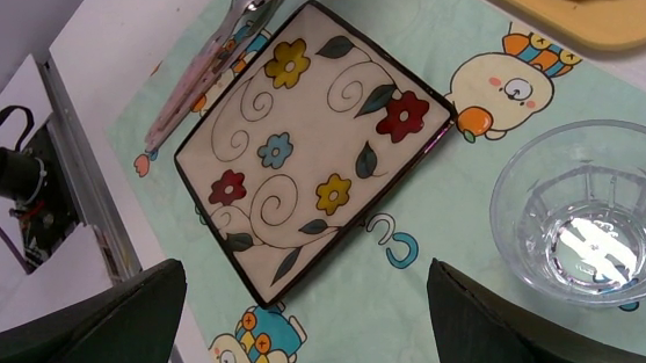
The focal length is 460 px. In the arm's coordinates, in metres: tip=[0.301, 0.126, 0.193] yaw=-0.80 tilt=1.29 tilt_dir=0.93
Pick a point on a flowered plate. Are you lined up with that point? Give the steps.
Flowered plate: pixel (323, 122)
Going straight down, the gripper lands at: (449, 331)
Error right in the image ≈ -0.089 m
Error up in the image ≈ 0.178 m
Image right, in the arm's axes = (cos(yaw), sin(yaw)) = (cos(-0.80), sin(-0.80)) = (0.697, -0.717)
Image up, in the arm's axes = (-sin(yaw), cos(yaw)) = (0.717, 0.697)
Move = error right * image right + error up * image up = -0.089 * (0.697, -0.717) + 0.178 * (0.717, 0.697) = (0.066, 0.188) m
Goal = tip + move = (0.301, 0.126) + (0.066, 0.188) = (0.367, 0.314) m
Length of the move = sqrt(0.066^2 + 0.188^2) = 0.199 m
Lined up (within 0.02 m)? 0.199 >= 0.02, so no
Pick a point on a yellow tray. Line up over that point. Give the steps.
Yellow tray: pixel (619, 17)
Going straight down, the gripper lands at: (449, 331)
Error right in the image ≈ 0.132 m
Error up in the image ≈ 0.191 m
Image right, in the arm's axes = (cos(yaw), sin(yaw)) = (cos(-0.80), sin(-0.80)) = (0.697, -0.717)
Image up, in the arm's axes = (-sin(yaw), cos(yaw)) = (0.717, 0.697)
Move = error right * image right + error up * image up = 0.132 * (0.697, -0.717) + 0.191 * (0.717, 0.697) = (0.229, 0.038) m
Goal = tip + move = (0.301, 0.126) + (0.229, 0.038) = (0.530, 0.164) m
Length of the move = sqrt(0.229^2 + 0.038^2) = 0.232 m
Lined up to begin with (within 0.02 m)? 0.232 >= 0.02, so no
